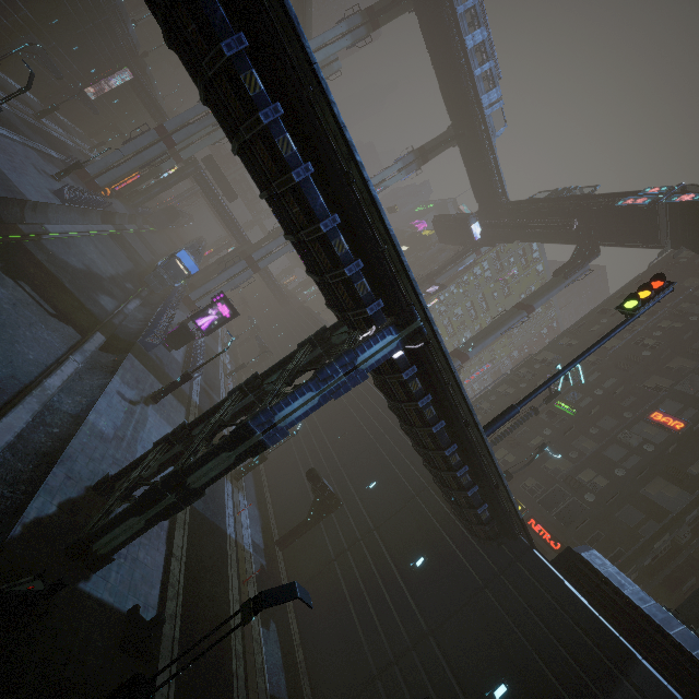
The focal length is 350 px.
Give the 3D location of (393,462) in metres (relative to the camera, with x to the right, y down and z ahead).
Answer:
(3.02, 7.72, 23.88)

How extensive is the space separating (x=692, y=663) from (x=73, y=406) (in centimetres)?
2460

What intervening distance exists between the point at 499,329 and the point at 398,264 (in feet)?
99.6

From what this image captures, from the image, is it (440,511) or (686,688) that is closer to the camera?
(686,688)

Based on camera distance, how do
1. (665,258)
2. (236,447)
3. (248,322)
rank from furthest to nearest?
1. (248,322)
2. (665,258)
3. (236,447)

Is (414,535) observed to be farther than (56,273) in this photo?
No

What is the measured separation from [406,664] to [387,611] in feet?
7.27

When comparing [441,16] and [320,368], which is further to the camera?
[441,16]

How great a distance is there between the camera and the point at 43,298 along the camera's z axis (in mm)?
18484

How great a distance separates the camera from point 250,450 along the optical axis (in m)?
10.4

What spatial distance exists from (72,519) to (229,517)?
9.93 metres

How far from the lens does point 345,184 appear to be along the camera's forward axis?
28.7ft

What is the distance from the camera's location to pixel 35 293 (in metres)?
18.2

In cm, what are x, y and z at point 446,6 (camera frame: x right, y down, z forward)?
(1019, -3621, 3684)

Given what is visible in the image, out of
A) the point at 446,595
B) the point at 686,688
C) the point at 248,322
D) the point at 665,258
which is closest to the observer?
the point at 686,688

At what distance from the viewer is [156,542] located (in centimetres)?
1302

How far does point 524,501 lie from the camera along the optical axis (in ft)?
94.8

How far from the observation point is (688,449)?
26.2 m

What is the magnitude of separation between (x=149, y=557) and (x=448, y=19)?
172ft

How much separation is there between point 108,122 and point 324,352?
7063 centimetres

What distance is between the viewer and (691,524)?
953 inches

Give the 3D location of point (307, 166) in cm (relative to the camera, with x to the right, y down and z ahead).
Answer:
(-101, -441, 842)

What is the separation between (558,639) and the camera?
13.3m
